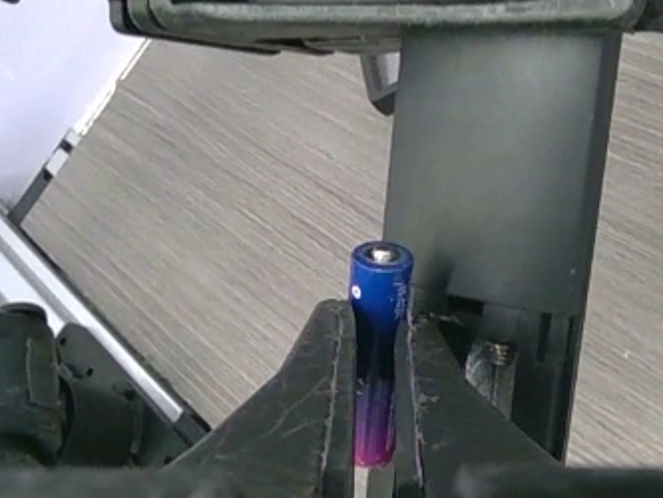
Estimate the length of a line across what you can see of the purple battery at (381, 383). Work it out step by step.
Physical size ≈ 3.5 cm
Opposite edges: (381, 242), (381, 465)
Size in pixels = 465 − 242 = 223 px
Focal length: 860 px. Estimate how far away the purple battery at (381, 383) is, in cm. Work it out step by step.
Distance from the camera = focal length × physical size ÷ size in pixels = 860 × 3.5 ÷ 223 = 13.5 cm
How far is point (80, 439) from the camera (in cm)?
49.0
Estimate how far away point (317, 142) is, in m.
0.571
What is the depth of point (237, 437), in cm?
8.9
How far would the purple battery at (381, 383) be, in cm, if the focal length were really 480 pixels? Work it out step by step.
Distance from the camera = focal length × physical size ÷ size in pixels = 480 × 3.5 ÷ 223 = 7.5 cm
